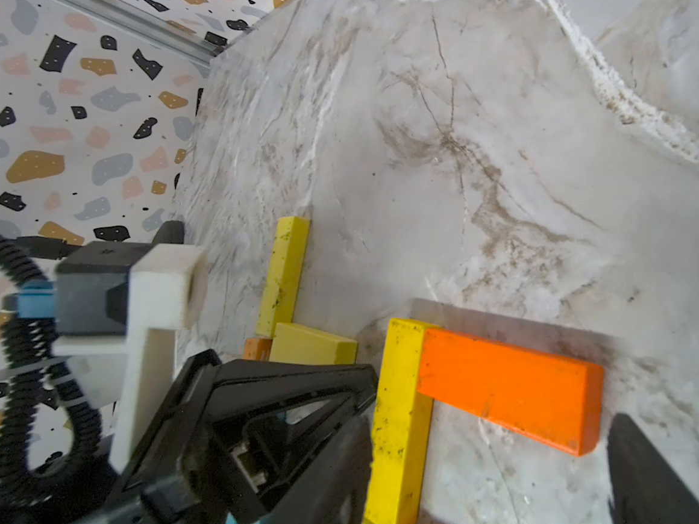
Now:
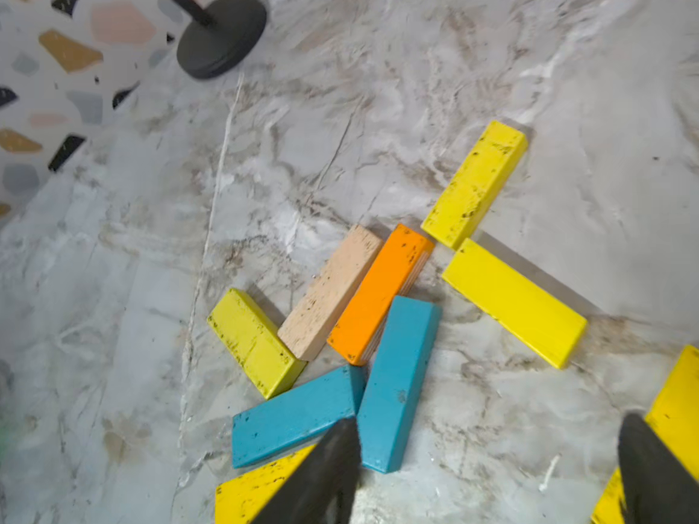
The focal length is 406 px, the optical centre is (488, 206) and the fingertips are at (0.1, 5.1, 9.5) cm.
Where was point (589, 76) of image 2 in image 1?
[332, 138]
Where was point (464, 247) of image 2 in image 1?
[276, 332]
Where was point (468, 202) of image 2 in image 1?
[274, 293]
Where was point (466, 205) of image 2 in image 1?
[274, 296]
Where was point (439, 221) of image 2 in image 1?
[262, 320]
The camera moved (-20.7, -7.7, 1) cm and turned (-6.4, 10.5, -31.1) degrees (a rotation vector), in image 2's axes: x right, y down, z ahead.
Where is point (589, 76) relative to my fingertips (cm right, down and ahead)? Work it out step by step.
In image 1: (332, 138)
Lens distortion: small
Without the rotation = (332, 138) rotated by (6.4, -10.5, 31.1) degrees = (315, -17)
Shift in x = 315 - 589 = -274 px
Pixels from centre = 315 - 488 = -173 px
Depth = (focal length * move right - pixels from centre * move ahead) / shift = (406 * (-20.7) - (-173) * 1) / (-274) = (-8404.2 - (-173)) / (-274) = -8231.2 / (-274) = 30.0 cm
Right of the camera ~ 7.4 cm
Down from the camera ~ -9.0 cm
From the fingertips = (right, down, depth) - fingertips = (7.4, -9.0, 30.0) - (0.1, 5.1, 9.5) = (7.3, -14.1, 20.5) cm
Between the fingers? no
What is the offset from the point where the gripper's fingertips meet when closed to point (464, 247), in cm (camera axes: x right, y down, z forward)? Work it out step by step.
In image 1: (276, 332)
Lens distortion: small
Without the rotation = (276, 332) rotated by (6.4, -10.5, 31.1) degrees = (148, 137)
Shift in x = 148 - 464 = -316 px
Pixels from centre = 148 - 488 = -340 px
Depth = (focal length * move right - pixels from centre * move ahead) / shift = (406 * (-20.7) - (-340) * 1) / (-316) = (-8404.2 - (-340)) / (-316) = -8064.2 / (-316) = 25.5 cm
Right of the camera ~ -1.6 cm
Down from the camera ~ 2.4 cm
From the fingertips = (right, down, depth) - fingertips = (-1.6, 2.4, 25.5) - (0.1, 5.1, 9.5) = (-1.7, -2.7, 16.0) cm
Between the fingers? no
